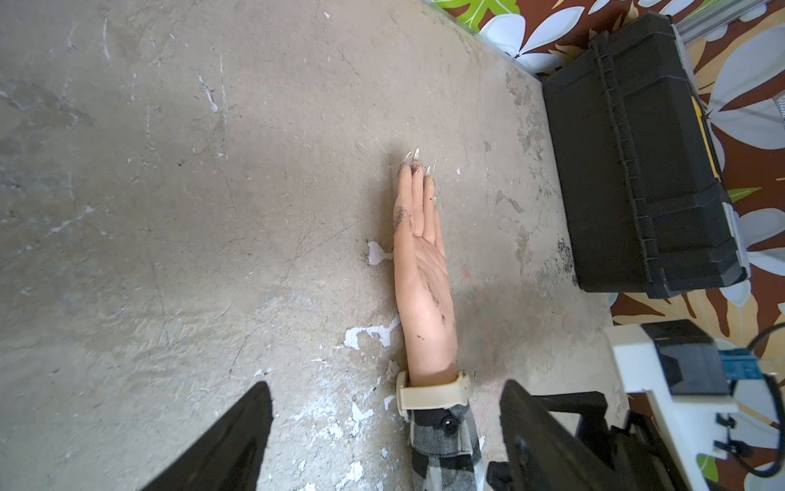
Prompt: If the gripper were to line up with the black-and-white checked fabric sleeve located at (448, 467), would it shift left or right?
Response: right

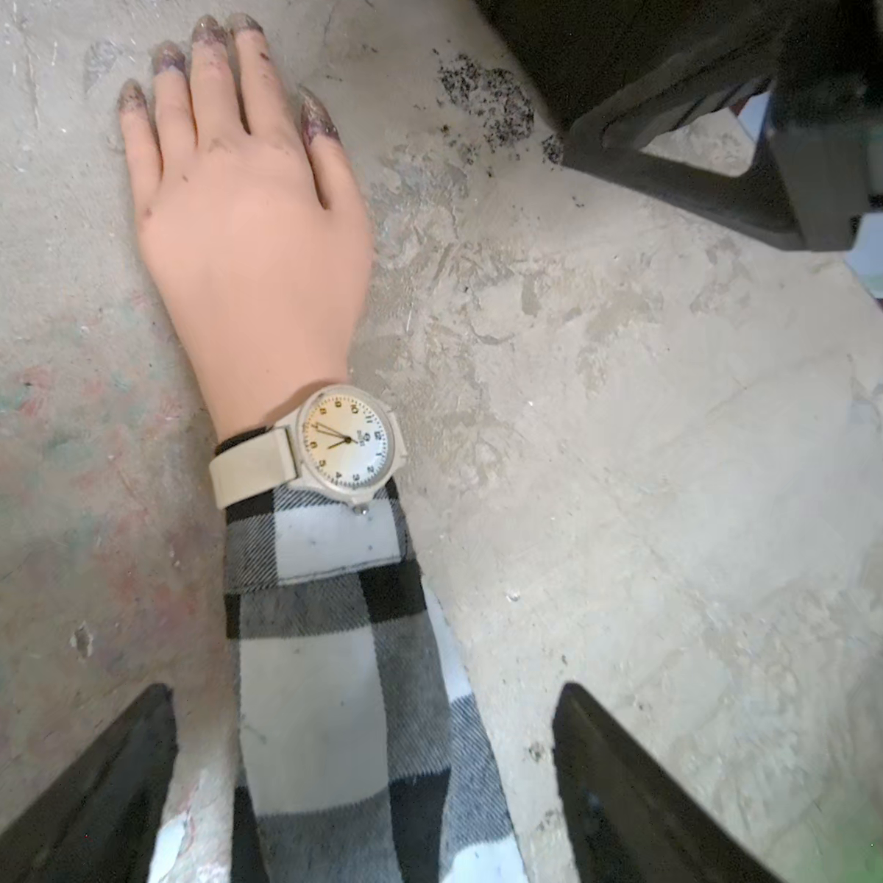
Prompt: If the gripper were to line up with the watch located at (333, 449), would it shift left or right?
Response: left

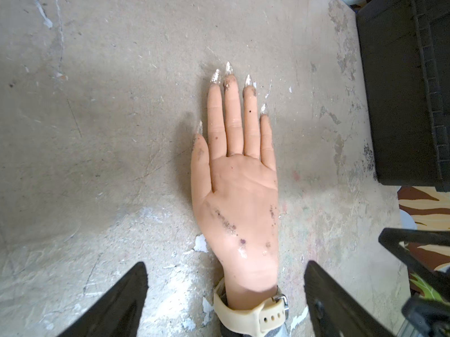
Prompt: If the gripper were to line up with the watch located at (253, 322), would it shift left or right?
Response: right

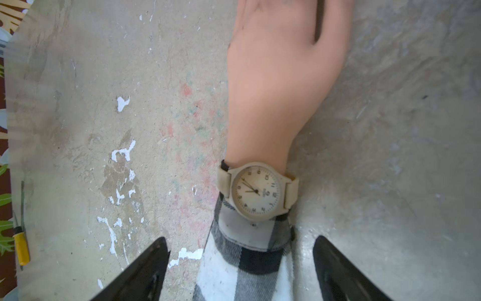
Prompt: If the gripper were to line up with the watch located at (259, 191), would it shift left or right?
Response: right

